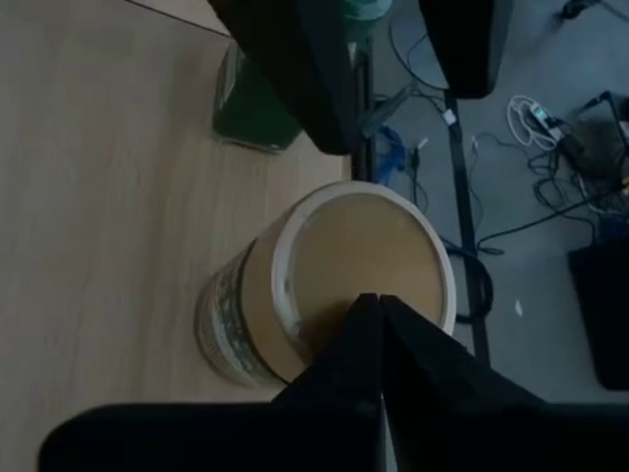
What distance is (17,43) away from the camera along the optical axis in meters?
0.195

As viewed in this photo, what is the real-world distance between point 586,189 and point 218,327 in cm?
237.0

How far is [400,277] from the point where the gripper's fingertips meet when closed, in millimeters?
12

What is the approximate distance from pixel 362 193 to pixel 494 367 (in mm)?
1575

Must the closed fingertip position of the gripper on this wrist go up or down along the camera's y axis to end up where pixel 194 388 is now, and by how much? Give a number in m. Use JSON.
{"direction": "down", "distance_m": 0.047}

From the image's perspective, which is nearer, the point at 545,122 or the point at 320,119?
the point at 320,119

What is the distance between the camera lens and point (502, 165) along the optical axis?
71.25 inches

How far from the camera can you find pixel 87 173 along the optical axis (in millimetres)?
193

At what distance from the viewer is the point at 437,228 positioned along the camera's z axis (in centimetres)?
154.2

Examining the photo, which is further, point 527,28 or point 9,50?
point 527,28

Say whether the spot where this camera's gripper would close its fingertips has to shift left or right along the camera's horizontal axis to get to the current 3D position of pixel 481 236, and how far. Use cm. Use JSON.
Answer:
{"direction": "right", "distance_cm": 63.6}

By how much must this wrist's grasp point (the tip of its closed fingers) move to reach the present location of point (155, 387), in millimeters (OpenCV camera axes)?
(-83, 44, 72)

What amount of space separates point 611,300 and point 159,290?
1.944 meters

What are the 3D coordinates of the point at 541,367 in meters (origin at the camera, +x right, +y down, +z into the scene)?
(0.875, 0.507, 1.582)

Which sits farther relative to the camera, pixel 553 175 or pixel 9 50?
pixel 553 175

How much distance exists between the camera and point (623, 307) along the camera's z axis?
1602mm

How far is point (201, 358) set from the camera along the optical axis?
19.1 cm

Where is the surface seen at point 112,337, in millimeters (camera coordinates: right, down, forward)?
(-83, 42, 178)

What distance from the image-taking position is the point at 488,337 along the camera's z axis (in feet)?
4.931

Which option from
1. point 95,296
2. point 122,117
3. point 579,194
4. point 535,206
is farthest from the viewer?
point 579,194

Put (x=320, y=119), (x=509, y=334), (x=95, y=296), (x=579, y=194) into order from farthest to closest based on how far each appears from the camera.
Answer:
(x=579, y=194) → (x=509, y=334) → (x=95, y=296) → (x=320, y=119)

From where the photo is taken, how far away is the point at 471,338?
1467mm

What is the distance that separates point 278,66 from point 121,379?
14.9cm

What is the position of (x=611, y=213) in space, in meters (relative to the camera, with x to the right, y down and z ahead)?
(1.454, -0.112, 1.996)

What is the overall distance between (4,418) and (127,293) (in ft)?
0.193

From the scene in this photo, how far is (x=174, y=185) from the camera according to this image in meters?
0.208
